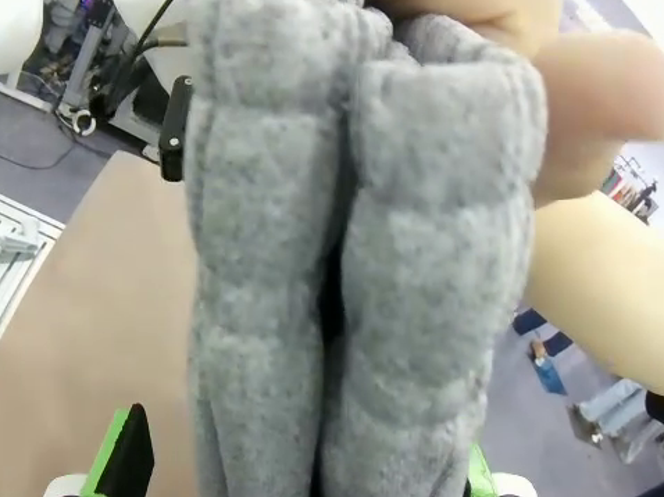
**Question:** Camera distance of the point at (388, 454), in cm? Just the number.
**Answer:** 6.9

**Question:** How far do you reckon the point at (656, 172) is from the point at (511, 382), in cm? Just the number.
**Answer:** 453.5

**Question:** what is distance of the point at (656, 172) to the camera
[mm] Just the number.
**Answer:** 5638

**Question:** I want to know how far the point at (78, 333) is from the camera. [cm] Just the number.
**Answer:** 49.5

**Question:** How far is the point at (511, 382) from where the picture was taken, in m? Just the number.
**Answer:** 2.946

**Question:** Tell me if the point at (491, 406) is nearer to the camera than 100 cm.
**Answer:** no

